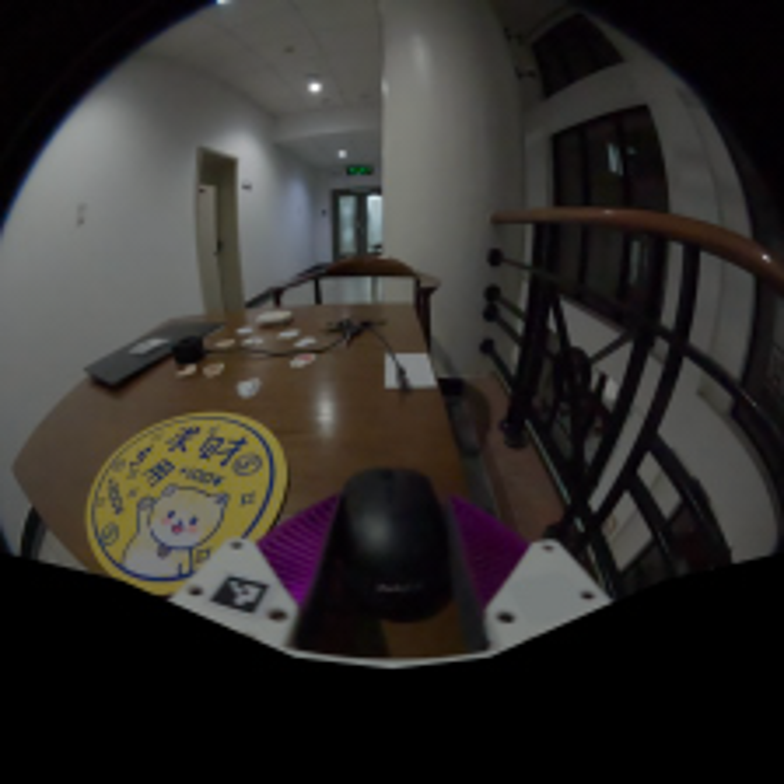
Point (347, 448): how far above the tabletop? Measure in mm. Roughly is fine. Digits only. 0
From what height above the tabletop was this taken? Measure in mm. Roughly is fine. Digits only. 170
